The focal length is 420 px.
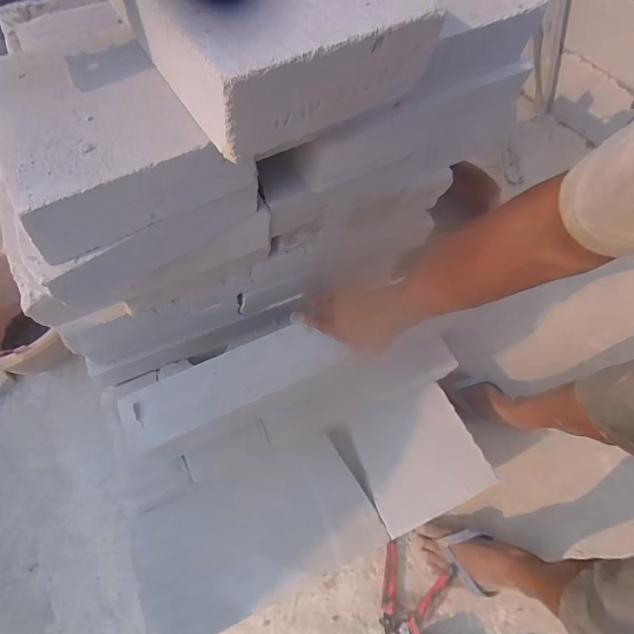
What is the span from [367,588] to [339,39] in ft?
3.047

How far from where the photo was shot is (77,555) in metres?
0.817

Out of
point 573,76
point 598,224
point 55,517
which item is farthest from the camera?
point 573,76

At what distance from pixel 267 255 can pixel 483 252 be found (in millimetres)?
307

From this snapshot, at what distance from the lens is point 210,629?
2.272 feet

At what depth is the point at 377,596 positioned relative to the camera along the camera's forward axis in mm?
878

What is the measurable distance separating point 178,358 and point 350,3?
0.638 metres

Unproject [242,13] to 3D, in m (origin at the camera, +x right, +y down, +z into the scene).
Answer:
(-0.053, -0.215, 0.261)

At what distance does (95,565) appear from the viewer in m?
0.820

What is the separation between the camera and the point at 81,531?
2.731ft

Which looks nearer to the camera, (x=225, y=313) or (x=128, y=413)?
(x=128, y=413)

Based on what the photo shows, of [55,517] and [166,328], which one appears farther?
[55,517]

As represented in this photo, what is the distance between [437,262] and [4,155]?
0.398 metres

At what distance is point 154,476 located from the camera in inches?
27.90

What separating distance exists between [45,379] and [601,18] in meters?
1.904

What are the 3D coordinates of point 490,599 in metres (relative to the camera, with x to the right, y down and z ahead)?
(0.308, 0.510, 0.903)

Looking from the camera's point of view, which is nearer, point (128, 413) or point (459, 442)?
point (128, 413)

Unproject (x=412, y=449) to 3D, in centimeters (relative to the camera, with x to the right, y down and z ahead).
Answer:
(16.6, 23.5, 84.2)

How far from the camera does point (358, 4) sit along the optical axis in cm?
29.3

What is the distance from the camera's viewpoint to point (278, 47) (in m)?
0.260

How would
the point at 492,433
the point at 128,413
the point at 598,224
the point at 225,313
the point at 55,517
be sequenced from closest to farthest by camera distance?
the point at 598,224 < the point at 128,413 < the point at 225,313 < the point at 55,517 < the point at 492,433

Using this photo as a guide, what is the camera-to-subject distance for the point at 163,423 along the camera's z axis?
0.515 metres

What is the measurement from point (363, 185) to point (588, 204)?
288 millimetres
